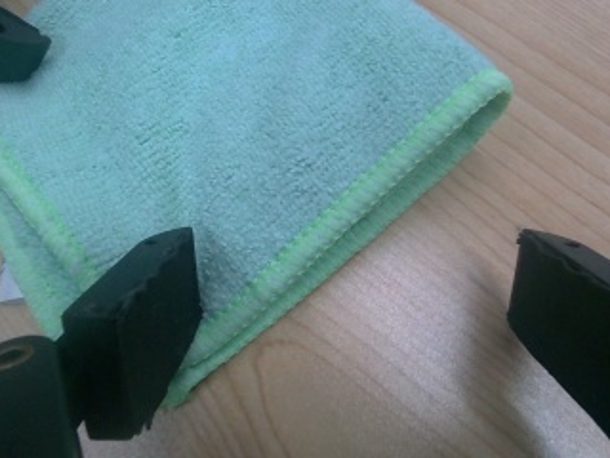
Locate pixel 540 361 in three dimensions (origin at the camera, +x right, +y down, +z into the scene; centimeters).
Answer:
(4.6, 2.6, 7.9)

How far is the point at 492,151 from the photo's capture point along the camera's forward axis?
12.4 cm

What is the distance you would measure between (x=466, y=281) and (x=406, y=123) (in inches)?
1.74

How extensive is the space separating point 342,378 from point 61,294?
0.224 ft

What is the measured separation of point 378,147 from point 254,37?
0.048 meters

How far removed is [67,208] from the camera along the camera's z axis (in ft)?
0.333

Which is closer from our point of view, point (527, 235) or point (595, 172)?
point (527, 235)

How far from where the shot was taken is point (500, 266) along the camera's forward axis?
0.358ft

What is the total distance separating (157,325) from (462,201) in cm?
8.7

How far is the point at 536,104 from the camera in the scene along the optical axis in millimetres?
130

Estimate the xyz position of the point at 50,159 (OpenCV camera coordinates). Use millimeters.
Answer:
(-65, -18, 107)

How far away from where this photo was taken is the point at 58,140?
0.358 feet

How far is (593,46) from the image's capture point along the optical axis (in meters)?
0.140

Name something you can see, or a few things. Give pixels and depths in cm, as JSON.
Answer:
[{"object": "cloth", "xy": [231, 123], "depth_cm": 10.4}]

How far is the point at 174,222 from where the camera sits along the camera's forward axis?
0.323ft

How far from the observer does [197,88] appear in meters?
0.109
